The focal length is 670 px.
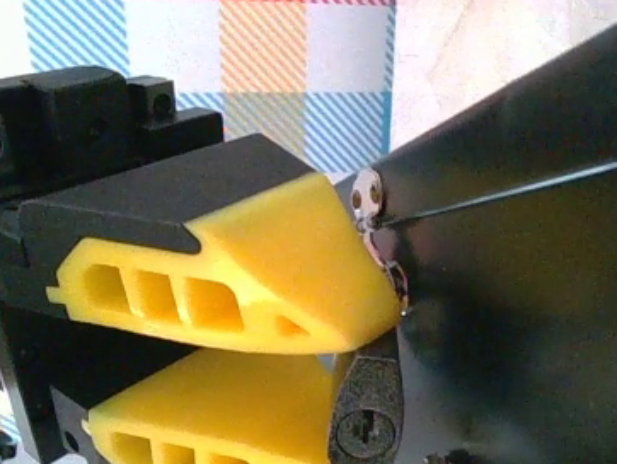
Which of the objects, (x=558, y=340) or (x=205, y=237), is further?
(x=205, y=237)

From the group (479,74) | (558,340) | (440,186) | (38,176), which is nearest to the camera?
(558,340)

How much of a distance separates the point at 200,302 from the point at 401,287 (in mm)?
41

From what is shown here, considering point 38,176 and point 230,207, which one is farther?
point 38,176

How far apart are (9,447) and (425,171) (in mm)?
410

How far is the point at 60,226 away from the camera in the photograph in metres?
0.128

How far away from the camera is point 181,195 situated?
0.422ft

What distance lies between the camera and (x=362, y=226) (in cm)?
15.2

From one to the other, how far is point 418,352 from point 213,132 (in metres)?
0.082

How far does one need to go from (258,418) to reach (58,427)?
56mm

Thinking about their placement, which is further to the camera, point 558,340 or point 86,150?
point 86,150

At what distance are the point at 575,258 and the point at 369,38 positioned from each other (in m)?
0.675

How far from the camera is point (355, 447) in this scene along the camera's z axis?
118 millimetres

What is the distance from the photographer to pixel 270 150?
15.0cm

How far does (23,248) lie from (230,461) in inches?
2.43

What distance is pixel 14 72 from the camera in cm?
66.1

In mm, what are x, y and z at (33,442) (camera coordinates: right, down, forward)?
(-67, 51, 164)

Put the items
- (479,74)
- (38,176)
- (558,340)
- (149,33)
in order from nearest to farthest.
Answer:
1. (558,340)
2. (38,176)
3. (479,74)
4. (149,33)

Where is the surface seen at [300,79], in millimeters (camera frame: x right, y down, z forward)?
(-7, -158, 720)

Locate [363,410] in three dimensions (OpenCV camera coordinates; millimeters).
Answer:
(10, 32, 117)

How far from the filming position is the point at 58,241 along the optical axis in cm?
13.0

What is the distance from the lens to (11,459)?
435mm

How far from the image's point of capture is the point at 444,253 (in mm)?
117
